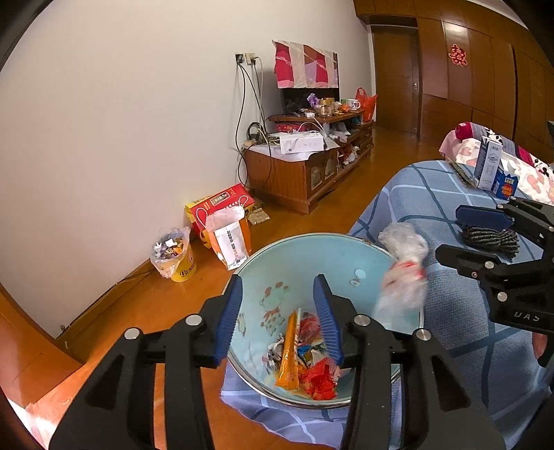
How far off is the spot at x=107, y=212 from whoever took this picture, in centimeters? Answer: ~80.7 cm
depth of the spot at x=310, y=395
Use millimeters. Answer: ~221 mm
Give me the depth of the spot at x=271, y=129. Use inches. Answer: ~58.5 in
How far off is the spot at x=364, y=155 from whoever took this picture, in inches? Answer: ~75.6 in
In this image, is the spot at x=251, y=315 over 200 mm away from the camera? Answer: yes
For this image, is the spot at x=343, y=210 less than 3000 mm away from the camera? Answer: yes
